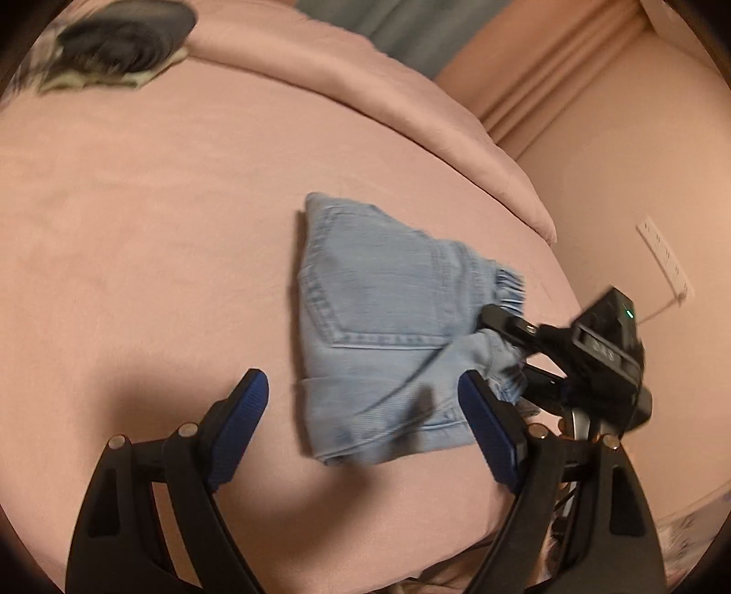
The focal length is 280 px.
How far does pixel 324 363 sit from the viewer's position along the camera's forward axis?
0.14 m

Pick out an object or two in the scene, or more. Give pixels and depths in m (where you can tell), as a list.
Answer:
- socket (664, 260)
- pink bed (136, 219): 0.129 m
- rolled pink duvet (411, 119): 0.458 m
- dark folded garment (123, 41)

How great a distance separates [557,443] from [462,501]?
0.502 feet

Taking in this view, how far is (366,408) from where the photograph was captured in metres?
0.13

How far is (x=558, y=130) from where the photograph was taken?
1.04 meters

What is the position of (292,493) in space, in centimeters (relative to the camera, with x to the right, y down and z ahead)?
(-3.6, 9.6, 11.0)

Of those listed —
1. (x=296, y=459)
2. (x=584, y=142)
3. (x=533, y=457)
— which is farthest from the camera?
(x=584, y=142)

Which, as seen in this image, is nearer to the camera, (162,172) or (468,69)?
(162,172)

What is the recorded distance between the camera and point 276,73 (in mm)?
360

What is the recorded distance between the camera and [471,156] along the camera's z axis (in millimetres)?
506

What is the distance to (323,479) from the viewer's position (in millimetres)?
124

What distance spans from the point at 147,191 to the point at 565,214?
143.5cm

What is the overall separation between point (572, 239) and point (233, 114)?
1308mm

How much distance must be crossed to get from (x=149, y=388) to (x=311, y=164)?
0.27 m

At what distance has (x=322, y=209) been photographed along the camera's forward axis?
177 millimetres

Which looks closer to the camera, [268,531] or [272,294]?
[268,531]

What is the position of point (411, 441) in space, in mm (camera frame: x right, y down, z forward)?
(23, 73, 128)

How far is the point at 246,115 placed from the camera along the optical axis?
10.43 inches
